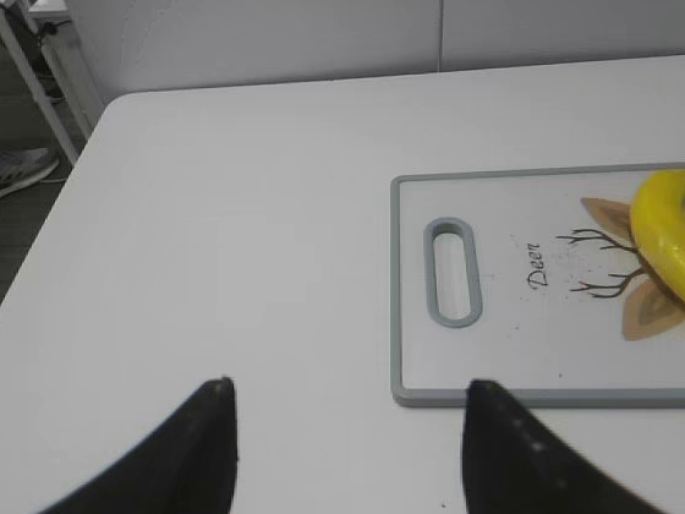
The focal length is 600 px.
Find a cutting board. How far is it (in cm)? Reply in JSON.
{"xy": [522, 288], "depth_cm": 45.7}
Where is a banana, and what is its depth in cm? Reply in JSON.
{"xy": [669, 242], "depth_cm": 42.8}
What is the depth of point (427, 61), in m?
0.677
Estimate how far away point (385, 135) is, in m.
0.607
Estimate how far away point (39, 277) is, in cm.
52.9
